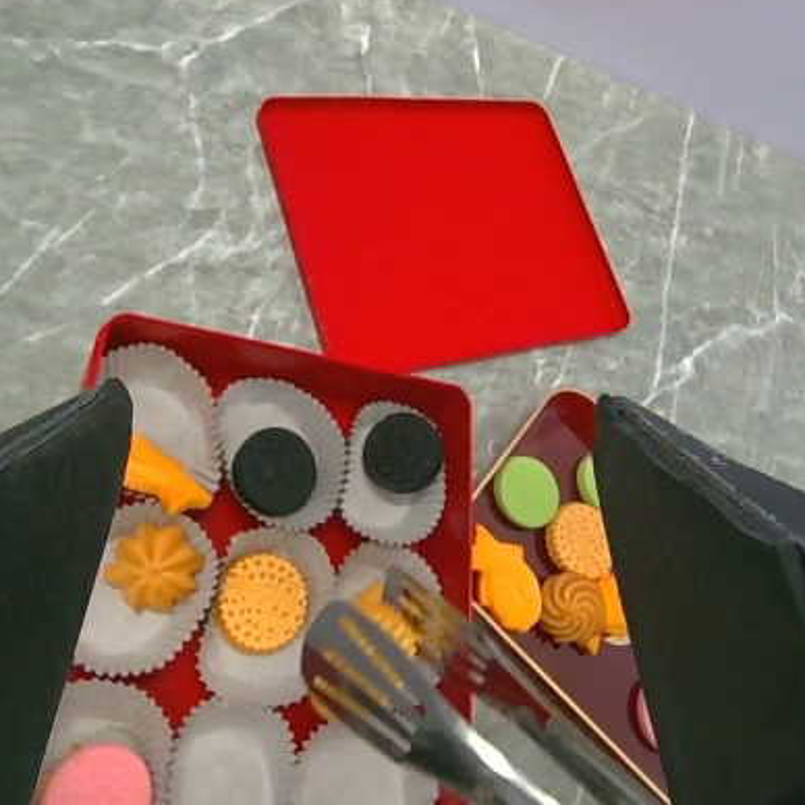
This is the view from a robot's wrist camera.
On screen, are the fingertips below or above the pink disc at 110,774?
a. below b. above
b
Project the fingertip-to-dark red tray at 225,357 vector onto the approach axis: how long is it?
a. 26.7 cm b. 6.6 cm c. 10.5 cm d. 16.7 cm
d
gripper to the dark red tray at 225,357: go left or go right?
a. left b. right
a
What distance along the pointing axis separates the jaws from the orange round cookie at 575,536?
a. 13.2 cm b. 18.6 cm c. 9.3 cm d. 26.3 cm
a
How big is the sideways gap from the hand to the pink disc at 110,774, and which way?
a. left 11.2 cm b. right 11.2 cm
a
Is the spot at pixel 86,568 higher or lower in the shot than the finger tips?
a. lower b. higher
a
